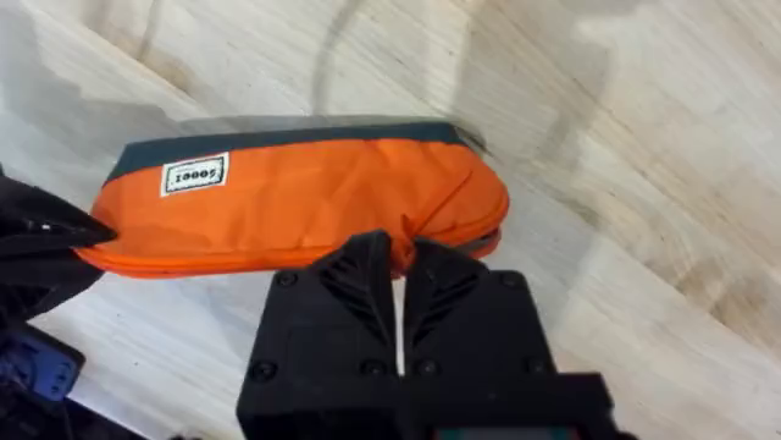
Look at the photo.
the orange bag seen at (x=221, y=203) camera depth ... 23.3 cm
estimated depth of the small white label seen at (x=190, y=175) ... 24.6 cm
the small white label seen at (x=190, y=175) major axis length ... 3.8 cm
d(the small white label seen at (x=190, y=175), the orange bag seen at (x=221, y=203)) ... 3.0 cm
